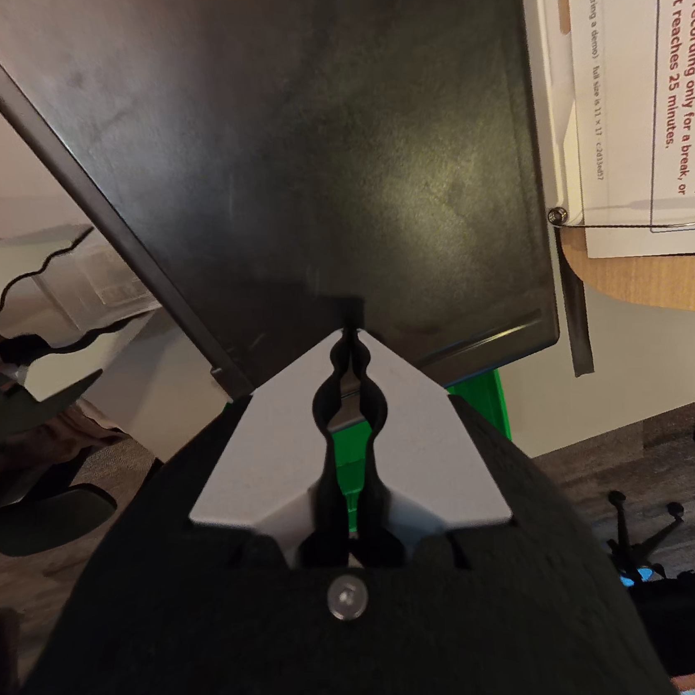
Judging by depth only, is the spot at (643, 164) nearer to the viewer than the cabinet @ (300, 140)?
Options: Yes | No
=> No
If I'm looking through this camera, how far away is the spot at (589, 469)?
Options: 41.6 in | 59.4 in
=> 59.4 in
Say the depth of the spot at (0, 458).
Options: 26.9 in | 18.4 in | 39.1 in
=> 18.4 in
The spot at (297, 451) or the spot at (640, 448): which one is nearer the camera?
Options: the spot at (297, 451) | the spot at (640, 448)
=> the spot at (297, 451)
